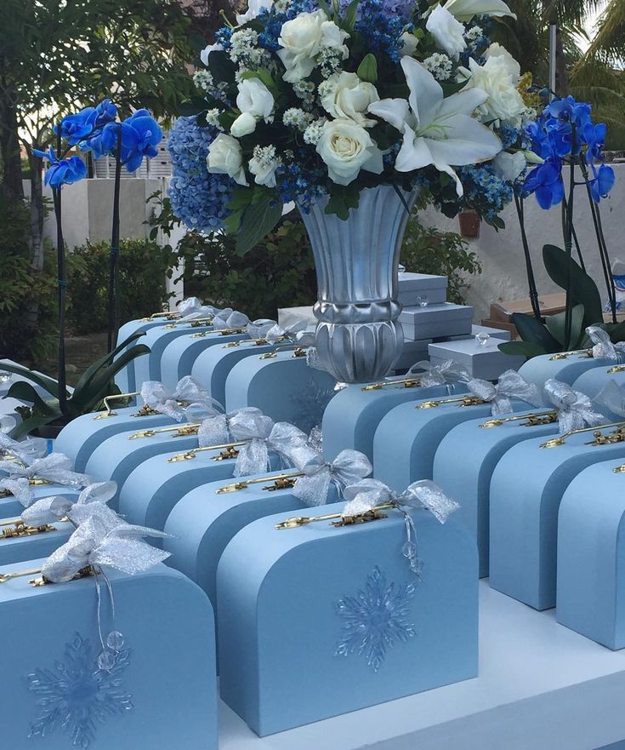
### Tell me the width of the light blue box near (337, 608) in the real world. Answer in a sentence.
The real-world width of the light blue box near (337, 608) is close to 0.26m.

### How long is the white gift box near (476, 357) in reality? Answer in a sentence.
At full length, the white gift box near (476, 357) measures close to 0.13m.

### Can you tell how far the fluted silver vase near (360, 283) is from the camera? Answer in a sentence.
Along the camera's viewing axis, the fluted silver vase near (360, 283) is 2.08m out.

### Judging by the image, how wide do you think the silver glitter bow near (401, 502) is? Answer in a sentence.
The silver glitter bow near (401, 502) is roughly 0.11m across.

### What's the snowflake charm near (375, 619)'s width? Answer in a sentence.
A grasp on the snowflake charm near (375, 619) requires a jaw opening of about 0.08m.

